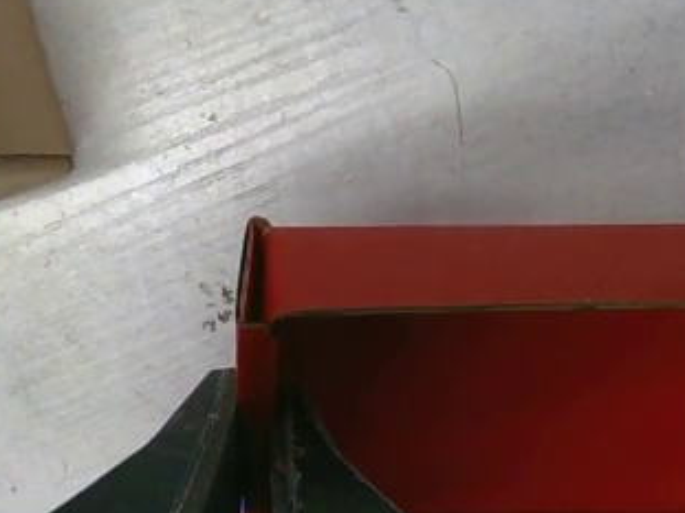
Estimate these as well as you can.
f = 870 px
<question>Between pixel [430, 384] and pixel [148, 293], which is nearer the lens? Reply in plain English.</question>
<answer>Pixel [430, 384], I think.</answer>
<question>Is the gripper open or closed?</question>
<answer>Closed on the box's side wall, or nearly so</answer>
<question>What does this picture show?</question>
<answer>A gripper's dark fingers are at the side wall of an open red cardboard box on a scuffed, light grey surface, with part of a brown cardboard object in the corner.</answer>
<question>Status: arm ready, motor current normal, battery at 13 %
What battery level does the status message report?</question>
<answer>13 %</answer>
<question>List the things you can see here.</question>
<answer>Red cardboard box, brown cardboard, dark gripper fingers, grey surface</answer>
<question>Find the distance between pixel [595, 80] and the camera. Reply in plain English.</question>
<answer>Roughly 20.2 cm.</answer>
<question>i need the depth for pixel [584, 364]
Reply in plain English.</question>
<answer>Maybe 17.3 cm.</answer>
<question>I'm trying to tell which is farther from the camera, the point at pixel [620, 397] or pixel [333, 274]. Reply in plain English.</question>
<answer>My answer is the point at pixel [620, 397].</answer>
